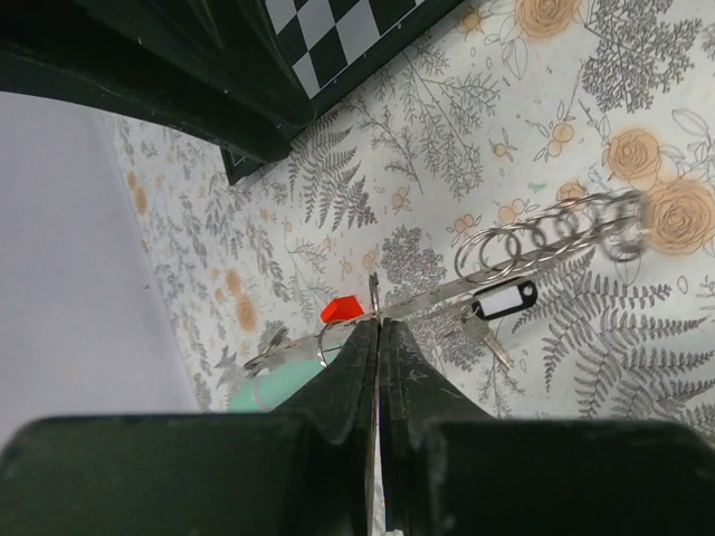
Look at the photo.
Can you estimate how far point x=49, y=107 is from point x=518, y=140? Use cm. Format: JSON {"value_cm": 76.2}
Camera-to-point x=427, y=212 range? Use cm. Format: JSON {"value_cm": 35.6}
What's the camera's distance to point x=518, y=140? Use cm. Format: JSON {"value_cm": 29.9}
Give the depth of point x=582, y=137 relative to the camera. Use cm. Format: JSON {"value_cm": 27.1}
what is distance of point x=613, y=279 to the camera
Use cm. Format: JSON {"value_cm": 26.5}
Guess how far point x=49, y=107 is from the lens. Use cm. Format: JSON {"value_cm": 77.2}
How far does the camera sit from point x=320, y=67? Use cm. Format: JSON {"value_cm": 39.2}
